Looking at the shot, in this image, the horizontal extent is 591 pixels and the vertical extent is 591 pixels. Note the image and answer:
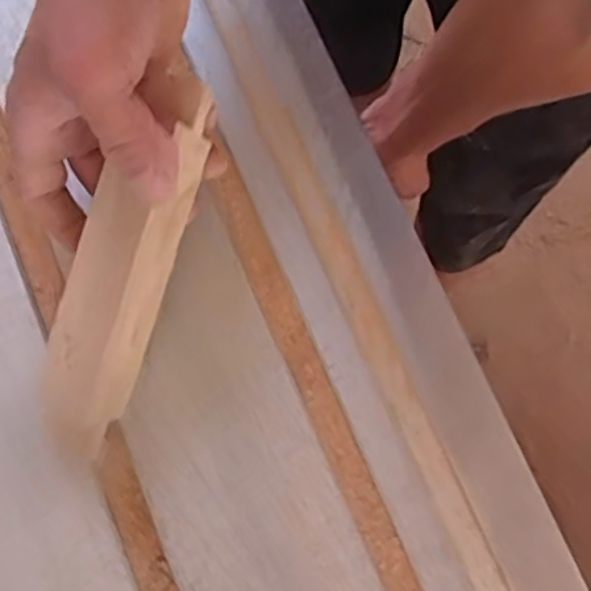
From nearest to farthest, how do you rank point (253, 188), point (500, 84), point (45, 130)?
1. point (45, 130)
2. point (253, 188)
3. point (500, 84)

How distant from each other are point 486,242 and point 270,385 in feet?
1.872

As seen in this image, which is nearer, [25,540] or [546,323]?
[25,540]

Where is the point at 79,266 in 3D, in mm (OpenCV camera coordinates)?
(-95, -13, 319)

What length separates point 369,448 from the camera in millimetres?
366

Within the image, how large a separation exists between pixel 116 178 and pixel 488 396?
0.208 metres

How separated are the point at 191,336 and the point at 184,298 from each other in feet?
0.065

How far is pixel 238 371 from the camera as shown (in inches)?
14.36

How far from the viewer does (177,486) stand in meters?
0.351

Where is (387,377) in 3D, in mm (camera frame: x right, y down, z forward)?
(45, 40, 373)

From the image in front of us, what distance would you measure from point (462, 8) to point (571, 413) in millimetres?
919

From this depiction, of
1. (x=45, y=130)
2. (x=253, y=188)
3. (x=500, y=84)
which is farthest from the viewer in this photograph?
(x=500, y=84)

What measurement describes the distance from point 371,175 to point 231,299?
9.9 cm

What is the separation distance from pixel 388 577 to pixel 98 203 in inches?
8.59

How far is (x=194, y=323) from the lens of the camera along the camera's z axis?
0.368 metres

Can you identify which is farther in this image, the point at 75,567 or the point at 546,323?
the point at 546,323

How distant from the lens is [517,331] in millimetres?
1282

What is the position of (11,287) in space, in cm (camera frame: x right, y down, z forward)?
(-14.3, -0.4, 36.3)

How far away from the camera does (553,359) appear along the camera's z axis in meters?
1.278

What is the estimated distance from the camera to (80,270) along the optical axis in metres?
0.319

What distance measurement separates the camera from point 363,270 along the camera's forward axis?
0.379 metres

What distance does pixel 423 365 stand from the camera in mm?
376

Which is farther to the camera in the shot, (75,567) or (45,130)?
(75,567)
